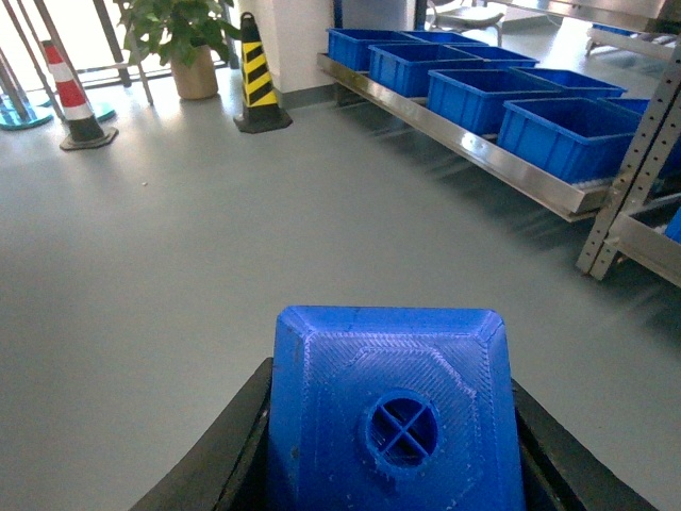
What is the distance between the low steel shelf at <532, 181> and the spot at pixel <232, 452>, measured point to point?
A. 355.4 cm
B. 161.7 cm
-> B
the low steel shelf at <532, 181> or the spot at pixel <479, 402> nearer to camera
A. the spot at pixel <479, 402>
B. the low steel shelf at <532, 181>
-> A
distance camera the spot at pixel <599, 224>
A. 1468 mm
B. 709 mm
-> A
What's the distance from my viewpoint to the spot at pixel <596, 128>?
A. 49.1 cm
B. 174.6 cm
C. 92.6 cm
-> B
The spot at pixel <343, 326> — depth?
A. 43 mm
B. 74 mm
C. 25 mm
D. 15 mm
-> B
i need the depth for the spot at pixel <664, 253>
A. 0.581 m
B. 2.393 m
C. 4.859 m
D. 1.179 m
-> D
